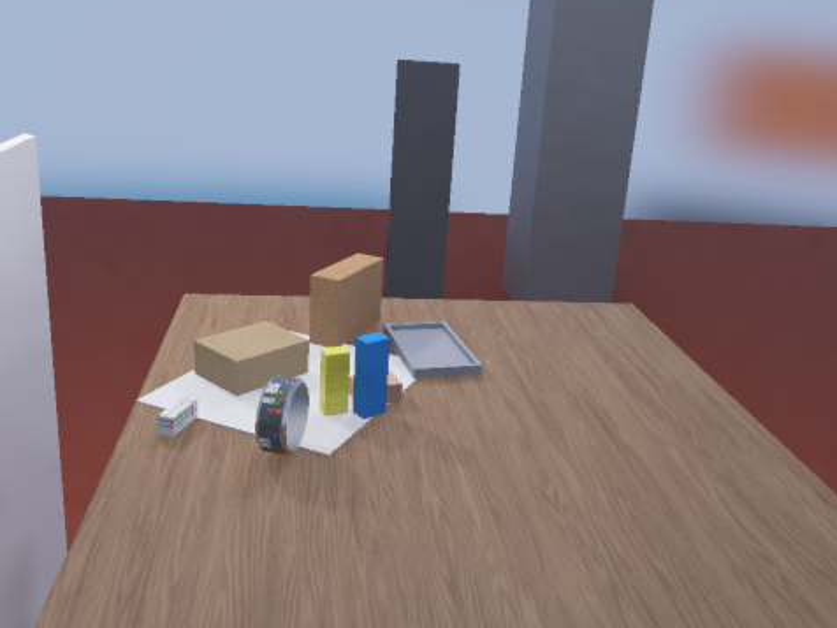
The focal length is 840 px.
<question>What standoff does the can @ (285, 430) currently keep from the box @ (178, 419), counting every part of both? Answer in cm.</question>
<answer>10.6</answer>
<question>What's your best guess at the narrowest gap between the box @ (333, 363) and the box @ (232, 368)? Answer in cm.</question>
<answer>9.4</answer>
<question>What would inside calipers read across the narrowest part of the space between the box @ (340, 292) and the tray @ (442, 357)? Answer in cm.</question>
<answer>2.9</answer>
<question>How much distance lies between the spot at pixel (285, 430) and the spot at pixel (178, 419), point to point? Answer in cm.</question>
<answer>15.1</answer>
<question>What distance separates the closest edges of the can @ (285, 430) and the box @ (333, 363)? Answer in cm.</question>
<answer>4.9</answer>
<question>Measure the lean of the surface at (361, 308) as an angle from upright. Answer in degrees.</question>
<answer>0</answer>
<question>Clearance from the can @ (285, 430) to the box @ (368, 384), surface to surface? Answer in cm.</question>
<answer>7.7</answer>
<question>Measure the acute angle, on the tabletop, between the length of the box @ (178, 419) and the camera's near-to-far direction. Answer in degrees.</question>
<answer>14</answer>
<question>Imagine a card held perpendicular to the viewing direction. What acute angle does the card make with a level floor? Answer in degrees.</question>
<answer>70</answer>
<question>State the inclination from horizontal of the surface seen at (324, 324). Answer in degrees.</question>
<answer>90</answer>
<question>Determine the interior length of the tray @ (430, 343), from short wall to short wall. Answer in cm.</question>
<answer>16.4</answer>
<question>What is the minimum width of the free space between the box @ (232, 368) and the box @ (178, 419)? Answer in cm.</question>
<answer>6.9</answer>
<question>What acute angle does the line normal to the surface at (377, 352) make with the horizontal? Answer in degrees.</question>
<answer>1</answer>
